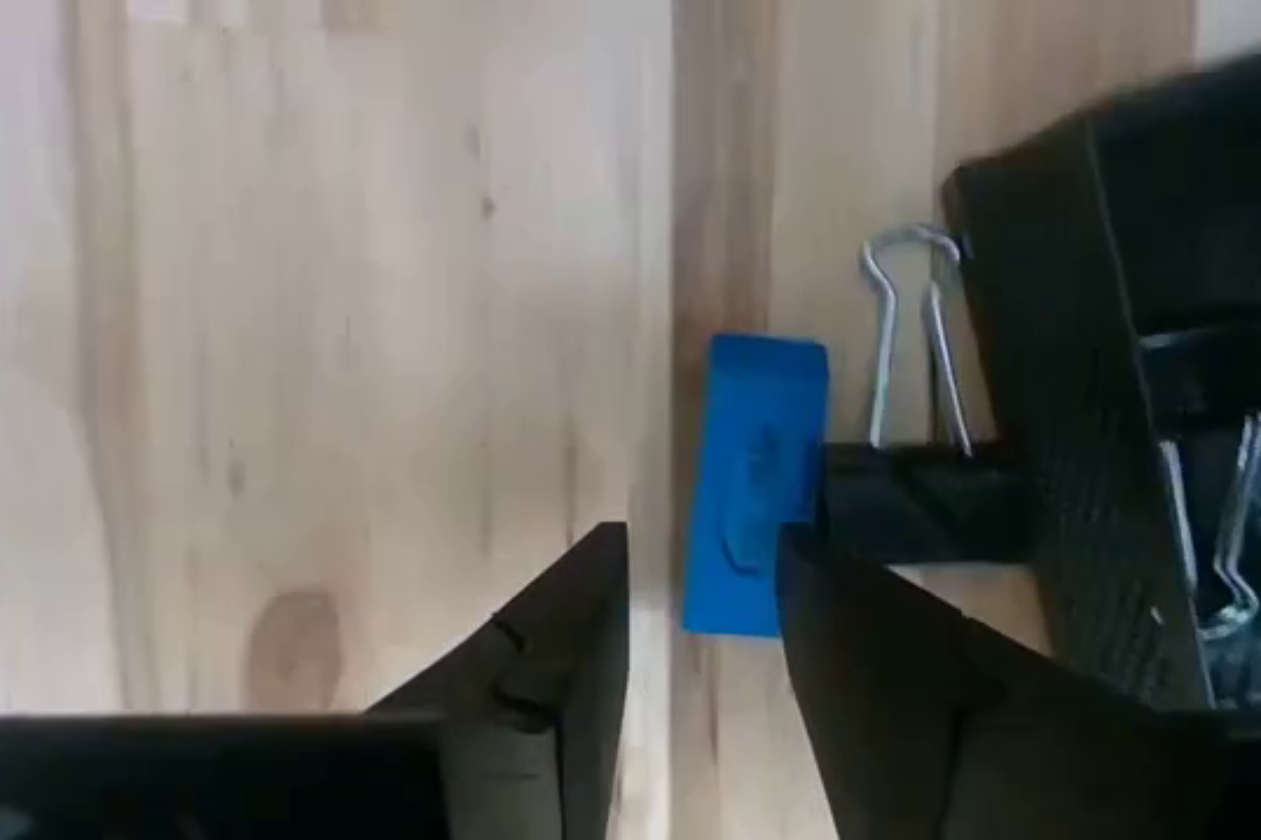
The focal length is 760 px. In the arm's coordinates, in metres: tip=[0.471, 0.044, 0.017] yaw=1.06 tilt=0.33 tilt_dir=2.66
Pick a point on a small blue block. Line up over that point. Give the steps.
Small blue block: at (749, 480)
Spot straight below the gripper: (704, 533)
Offset right in the picture ≈ 0.007 m
Offset up in the picture ≈ 0.008 m
Picture right, in the arm's axes = (cos(yaw), sin(yaw)) = (cos(1.06), sin(1.06)) = (0.489, 0.872)
Picture up, in the arm's axes = (-sin(yaw), cos(yaw)) = (-0.872, 0.489)
Move = offset right * picture right + offset up * picture up = 0.007 * (0.489, 0.872) + 0.008 * (-0.872, 0.489) = (-0.004, 0.010) m
New position = tip + move = (0.471, 0.044) + (-0.004, 0.010) = (0.467, 0.054) m
Distance to move = sqrt((-0.004)^2 + 0.010^2) = 0.011 m
Lined up already (within 0.02 m)? 0.011 < 0.02, so yes
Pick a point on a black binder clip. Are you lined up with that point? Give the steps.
Black binder clip: at (908, 499)
Spot straight below the gripper: (704, 533)
Offset right in the picture ≈ 0.032 m
Offset up in the picture ≈ 0.006 m
Picture right, in the arm's axes = (cos(yaw), sin(yaw)) = (cos(1.06), sin(1.06)) = (0.489, 0.872)
Picture up, in the arm's axes = (-sin(yaw), cos(yaw)) = (-0.872, 0.489)
Move = offset right * picture right + offset up * picture up = 0.032 * (0.489, 0.872) + 0.006 * (-0.872, 0.489) = (0.010, 0.031) m
New position = tip + move = (0.471, 0.044) + (0.010, 0.031) = (0.481, 0.075) m
Distance to move = sqrt(0.010^2 + 0.031^2) = 0.033 m
Lined up (within 0.02 m)? 0.033 >= 0.02, so no
